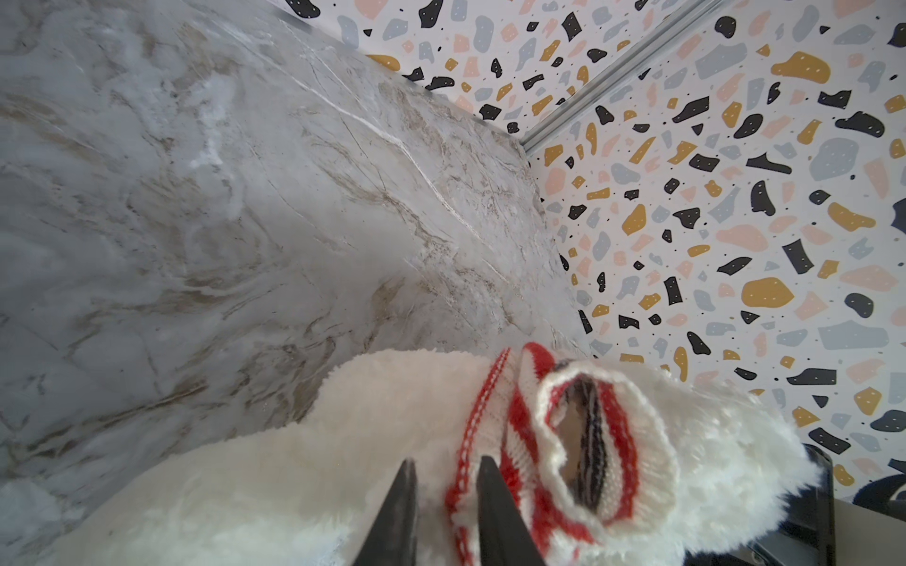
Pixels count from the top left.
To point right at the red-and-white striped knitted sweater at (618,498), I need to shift 5.0cm to the right and 0.2cm down.
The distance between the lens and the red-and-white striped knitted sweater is 9.2cm.
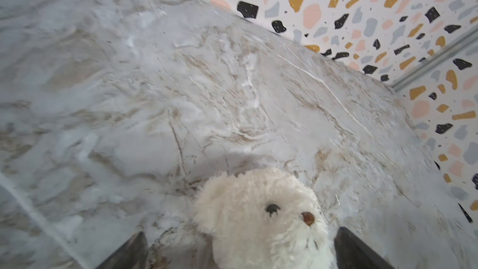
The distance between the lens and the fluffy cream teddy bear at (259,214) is 15.7cm.
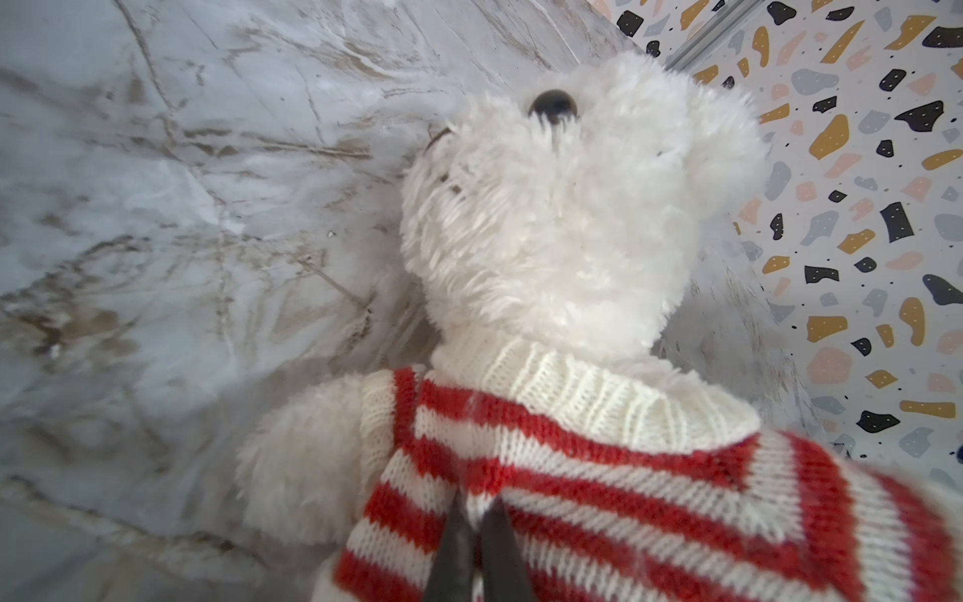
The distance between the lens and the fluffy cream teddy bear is 7.6cm.
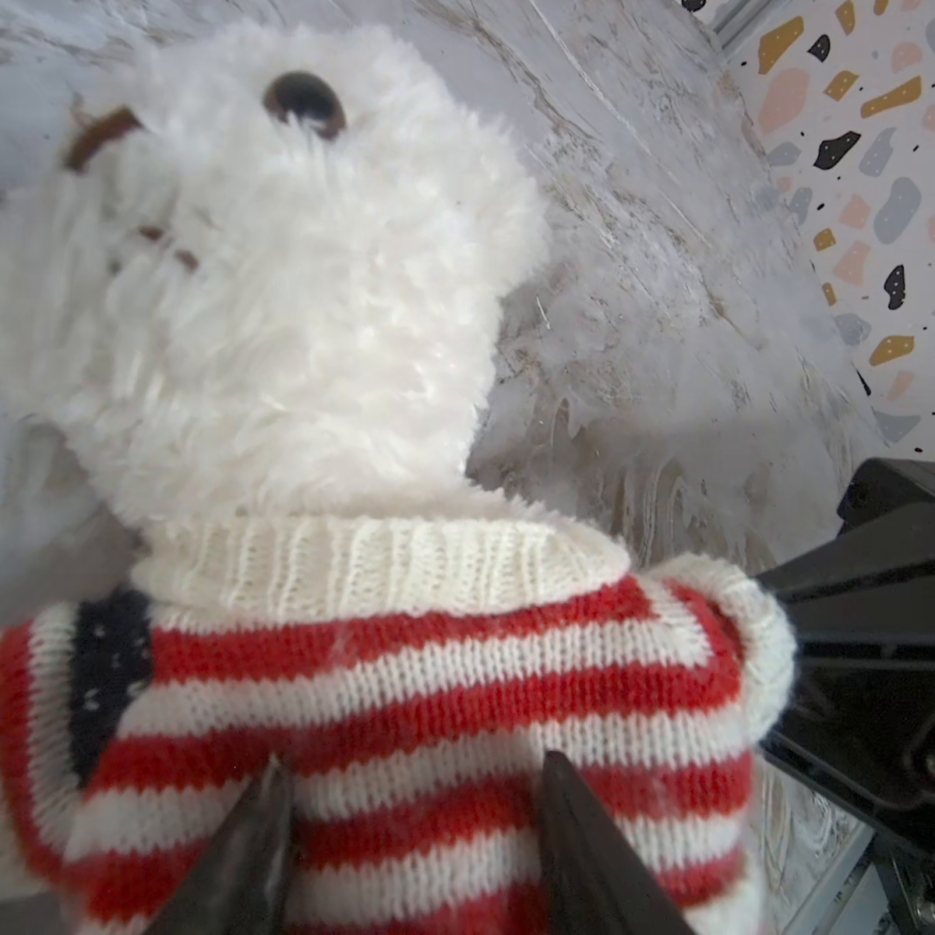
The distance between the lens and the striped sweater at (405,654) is 9.2cm.
